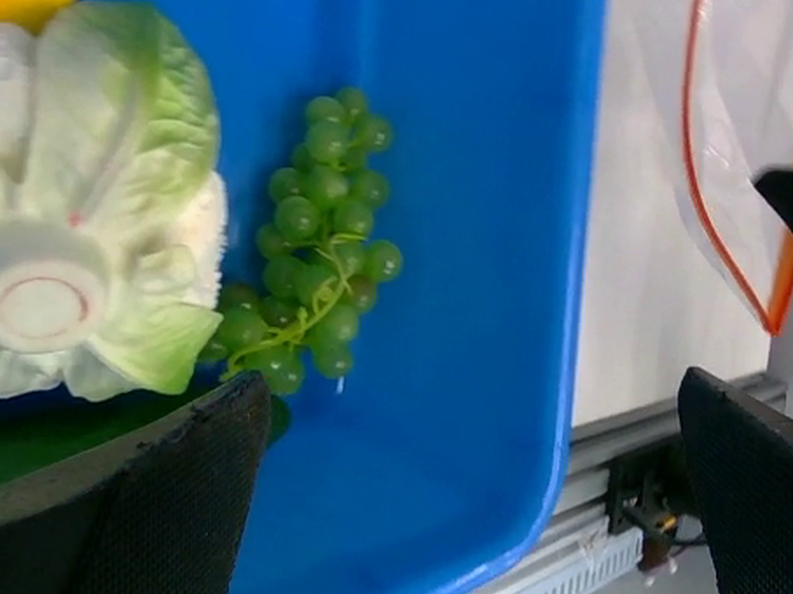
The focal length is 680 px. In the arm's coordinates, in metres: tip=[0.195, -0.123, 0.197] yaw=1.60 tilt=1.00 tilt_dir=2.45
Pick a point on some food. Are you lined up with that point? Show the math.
Food: at (330, 187)
Going straight down, the gripper lands at: (220, 306)
Gap right in the image ≈ 0.067 m
Gap up in the image ≈ 0.038 m
Image right, in the arm's axes = (cos(yaw), sin(yaw)) = (cos(1.60), sin(1.60)) = (-0.029, 1.000)
Image up, in the arm's axes = (-sin(yaw), cos(yaw)) = (-1.000, -0.029)
Move = gap right × image right + gap up × image up = 0.067 × (-0.029, 1.000) + 0.038 × (-1.000, -0.029) = (-0.040, 0.066) m
New position = tip + move = (0.195, -0.123) + (-0.040, 0.066) = (0.155, -0.057) m
Distance to move = √((-0.040)² + 0.066²) = 0.077 m
Lined up (within 0.02 m)? 0.077 ≥ 0.02, so no
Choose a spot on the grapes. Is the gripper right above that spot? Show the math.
Grapes: at (318, 243)
Going straight down, the gripper lands at: (220, 306)
Gap right in the image ≈ 0.066 m
Gap up in the image ≈ 0.013 m
Image right, in the arm's axes = (cos(yaw), sin(yaw)) = (cos(1.60), sin(1.60)) = (-0.029, 1.000)
Image up, in the arm's axes = (-sin(yaw), cos(yaw)) = (-1.000, -0.029)
Move = gap right × image right + gap up × image up = 0.066 × (-0.029, 1.000) + 0.013 × (-1.000, -0.029) = (-0.015, 0.066) m
New position = tip + move = (0.195, -0.123) + (-0.015, 0.066) = (0.180, -0.057) m
Distance to move = √((-0.015)² + 0.066²) = 0.068 m
Lined up (within 0.02 m)? 0.068 ≥ 0.02, so no
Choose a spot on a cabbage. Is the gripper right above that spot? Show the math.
Cabbage: at (63, 210)
Going straight down, the gripper lands at: (220, 306)
Gap right in the image ≈ -0.049 m
Gap up in the image ≈ 0.036 m
Image right, in the arm's axes = (cos(yaw), sin(yaw)) = (cos(1.60), sin(1.60)) = (-0.029, 1.000)
Image up, in the arm's axes = (-sin(yaw), cos(yaw)) = (-1.000, -0.029)
Move = gap right × image right + gap up × image up = -0.049 × (-0.029, 1.000) + 0.036 × (-1.000, -0.029) = (-0.035, -0.050) m
New position = tip + move = (0.195, -0.123) + (-0.035, -0.050) = (0.160, -0.173) m
Distance to move = √((-0.035)² + (-0.050)²) = 0.061 m
Lined up (within 0.02 m)? 0.061 ≥ 0.02, so no
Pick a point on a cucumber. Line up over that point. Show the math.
Cucumber: at (2, 462)
Going straight down, the gripper lands at: (220, 306)
Gap right in the image ≈ -0.064 m
Gap up in the image ≈ -0.045 m
Image right, in the arm's axes = (cos(yaw), sin(yaw)) = (cos(1.60), sin(1.60)) = (-0.029, 1.000)
Image up, in the arm's axes = (-sin(yaw), cos(yaw)) = (-1.000, -0.029)
Move = gap right × image right + gap up × image up = -0.064 × (-0.029, 1.000) + (-0.045) × (-1.000, -0.029) = (0.047, -0.063) m
New position = tip + move = (0.195, -0.123) + (0.047, -0.063) = (0.242, -0.186) m
Distance to move = √(0.047² + (-0.063)²) = 0.079 m
Lined up before moving (within 0.02 m)? 0.079 ≥ 0.02, so no
